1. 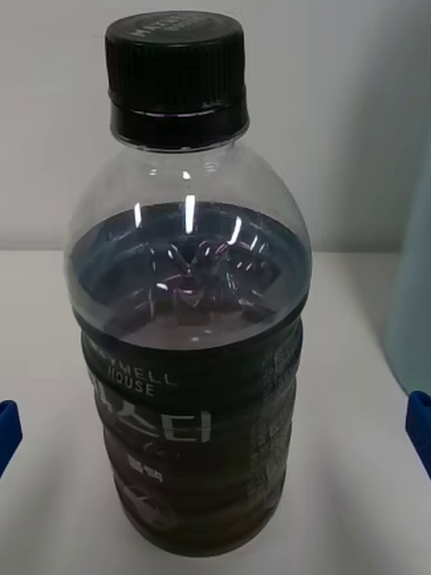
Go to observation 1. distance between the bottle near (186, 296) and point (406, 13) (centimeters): 23.7
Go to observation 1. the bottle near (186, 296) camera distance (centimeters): 12.0
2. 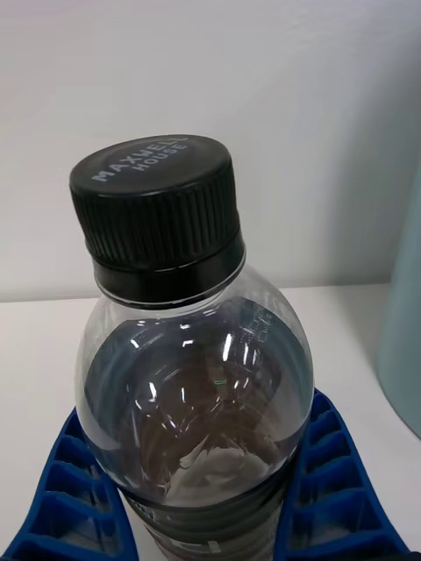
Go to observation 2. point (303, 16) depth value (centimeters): 19.3
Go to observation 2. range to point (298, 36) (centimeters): 20.0
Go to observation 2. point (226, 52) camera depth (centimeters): 20.8
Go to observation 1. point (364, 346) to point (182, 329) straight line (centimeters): 19.6
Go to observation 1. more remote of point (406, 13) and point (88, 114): point (88, 114)
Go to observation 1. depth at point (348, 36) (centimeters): 27.8
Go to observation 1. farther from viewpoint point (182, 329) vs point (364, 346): point (364, 346)
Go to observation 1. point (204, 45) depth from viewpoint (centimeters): 9.9
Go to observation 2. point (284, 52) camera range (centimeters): 20.5
